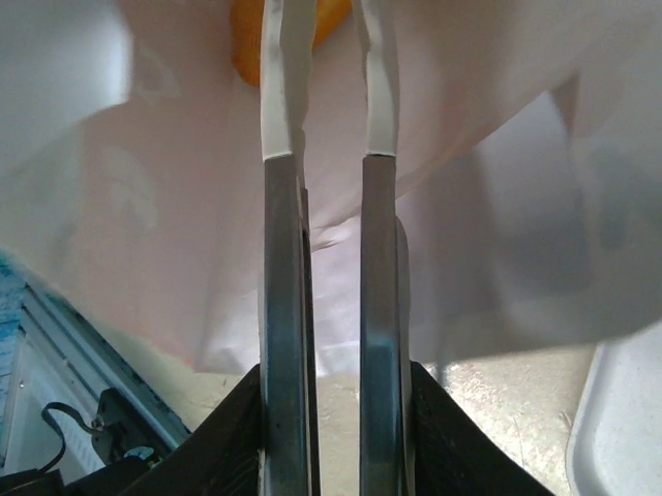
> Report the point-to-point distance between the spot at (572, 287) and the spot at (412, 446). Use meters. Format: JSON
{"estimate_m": 0.134}
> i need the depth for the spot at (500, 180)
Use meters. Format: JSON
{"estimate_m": 0.191}
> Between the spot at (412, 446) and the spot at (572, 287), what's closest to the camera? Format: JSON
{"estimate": "spot at (412, 446)"}
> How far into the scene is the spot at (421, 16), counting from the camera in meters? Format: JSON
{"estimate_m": 0.207}
